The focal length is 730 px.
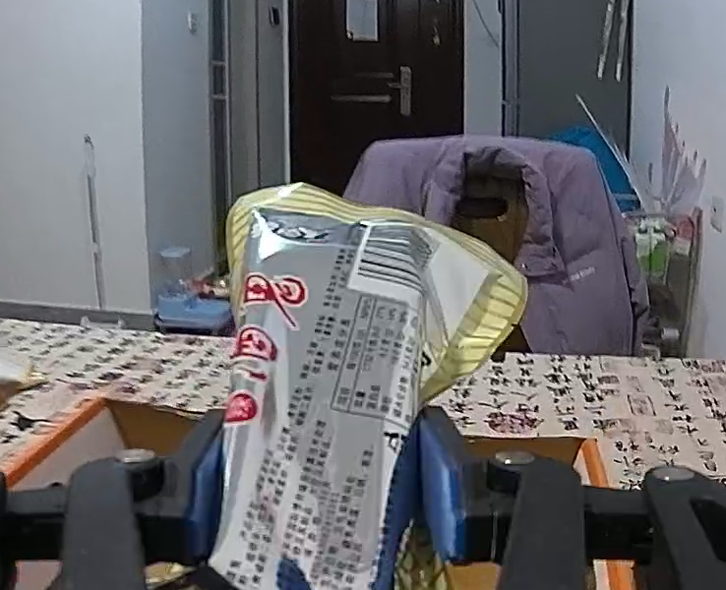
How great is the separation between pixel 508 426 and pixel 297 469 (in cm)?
50.7

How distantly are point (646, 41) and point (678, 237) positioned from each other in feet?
3.256

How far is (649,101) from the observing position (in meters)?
2.544

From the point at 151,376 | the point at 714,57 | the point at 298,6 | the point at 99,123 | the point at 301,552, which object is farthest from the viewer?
the point at 298,6

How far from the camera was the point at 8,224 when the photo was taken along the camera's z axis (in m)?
2.901

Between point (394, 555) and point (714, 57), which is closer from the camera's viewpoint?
point (394, 555)

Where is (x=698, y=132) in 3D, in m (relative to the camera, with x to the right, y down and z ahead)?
(1.005, -0.470, 1.982)

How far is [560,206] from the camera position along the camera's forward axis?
1230mm

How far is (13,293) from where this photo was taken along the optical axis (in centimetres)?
298.2

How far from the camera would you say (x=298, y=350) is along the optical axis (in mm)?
131

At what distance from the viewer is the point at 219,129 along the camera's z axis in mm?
3731

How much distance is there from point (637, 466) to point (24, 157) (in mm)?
2900

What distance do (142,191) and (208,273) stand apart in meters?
0.803

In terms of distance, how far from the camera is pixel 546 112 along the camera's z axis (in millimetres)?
2981

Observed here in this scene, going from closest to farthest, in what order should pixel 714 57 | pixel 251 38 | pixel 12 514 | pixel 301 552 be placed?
pixel 12 514 < pixel 301 552 < pixel 714 57 < pixel 251 38

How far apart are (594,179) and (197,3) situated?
256.5 centimetres

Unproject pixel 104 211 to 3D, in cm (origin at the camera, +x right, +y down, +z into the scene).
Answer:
(-104.9, -33.2, 284.2)

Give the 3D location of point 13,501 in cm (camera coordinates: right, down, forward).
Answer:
(-4.6, 2.8, 8.7)

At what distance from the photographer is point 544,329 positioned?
123.5 cm

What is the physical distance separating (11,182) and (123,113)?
617 mm

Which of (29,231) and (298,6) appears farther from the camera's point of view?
(298,6)

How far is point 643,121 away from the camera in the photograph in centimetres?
264.8

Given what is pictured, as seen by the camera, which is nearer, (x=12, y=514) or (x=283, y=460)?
(x=12, y=514)
